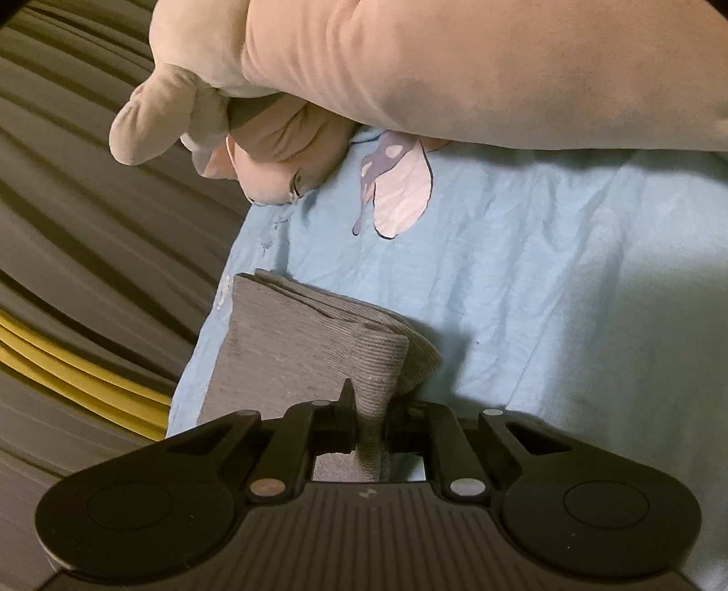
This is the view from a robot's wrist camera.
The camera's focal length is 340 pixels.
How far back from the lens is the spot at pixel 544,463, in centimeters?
Roughly 6.0 centimeters from the viewpoint.
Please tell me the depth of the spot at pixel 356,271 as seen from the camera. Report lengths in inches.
8.8 inches, roughly.
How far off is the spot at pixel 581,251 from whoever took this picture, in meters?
I'd say 0.104 meters.
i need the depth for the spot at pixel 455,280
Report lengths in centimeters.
Maybe 14.9 centimeters.
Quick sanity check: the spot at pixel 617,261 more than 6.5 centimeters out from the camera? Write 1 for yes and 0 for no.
1
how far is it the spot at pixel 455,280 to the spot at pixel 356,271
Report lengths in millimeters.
About 89 millimeters, straight-line.
